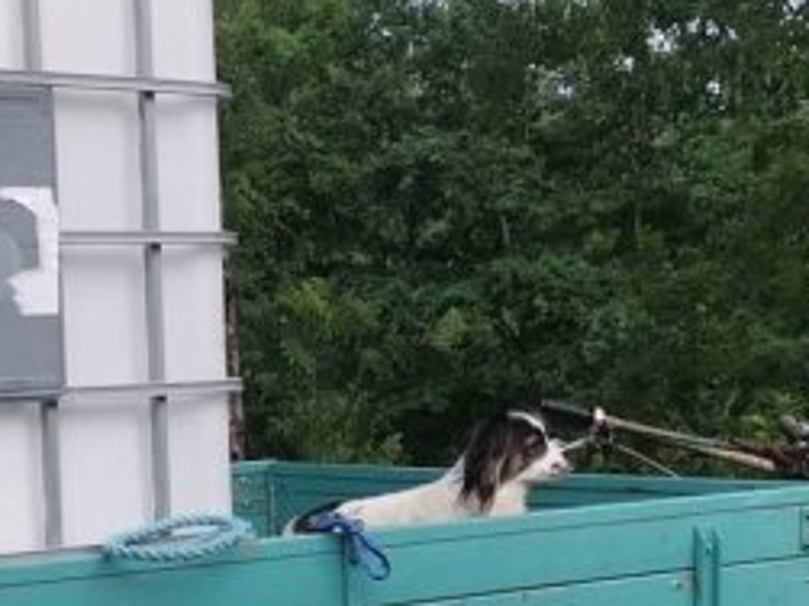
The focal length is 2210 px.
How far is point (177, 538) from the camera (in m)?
3.651
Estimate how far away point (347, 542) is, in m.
3.834
